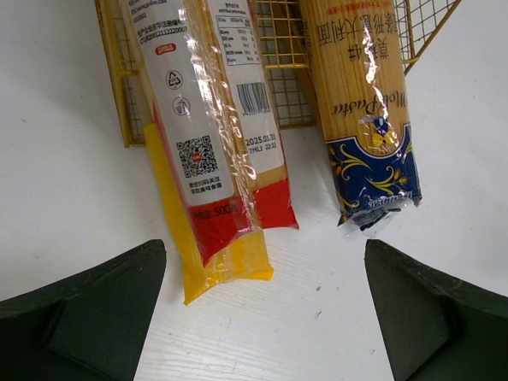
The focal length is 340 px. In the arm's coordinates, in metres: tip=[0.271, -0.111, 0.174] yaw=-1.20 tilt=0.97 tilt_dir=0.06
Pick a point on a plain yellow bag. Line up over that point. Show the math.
Plain yellow bag: pixel (242, 260)
Where the gripper would land: (219, 235)
Error right in the image ~ 0.034 m
Error up in the image ~ -0.025 m
Image right, in the arm's axes = (cos(yaw), sin(yaw)) = (cos(-1.20), sin(-1.20)) = (0.362, -0.932)
Image up, in the arm's axes = (-sin(yaw), cos(yaw)) = (0.932, 0.362)
Move = error right * image right + error up * image up = 0.034 * (0.362, -0.932) + (-0.025) * (0.932, 0.362) = (-0.011, -0.041) m
Target = tip + move = (0.271, -0.111) + (-0.011, -0.041) = (0.260, -0.152) m
Length of the move = sqrt((-0.011)**2 + (-0.041)**2) = 0.042 m
Lined up to begin with (within 0.02 m)? 0.042 >= 0.02, so no
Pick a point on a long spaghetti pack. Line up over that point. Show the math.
Long spaghetti pack: pixel (352, 36)
Where the gripper would land: (219, 235)
Error right in the image ~ 0.093 m
Error up in the image ~ 0.143 m
Image right, in the arm's axes = (cos(yaw), sin(yaw)) = (cos(-1.20), sin(-1.20)) = (0.362, -0.932)
Image up, in the arm's axes = (-sin(yaw), cos(yaw)) = (0.932, 0.362)
Move = error right * image right + error up * image up = 0.093 * (0.362, -0.932) + 0.143 * (0.932, 0.362) = (0.167, -0.035) m
Target = tip + move = (0.271, -0.111) + (0.167, -0.035) = (0.438, -0.146) m
Length of the move = sqrt(0.167**2 + (-0.035)**2) = 0.171 m
Lined up to begin with (within 0.02 m)? 0.171 >= 0.02, so no
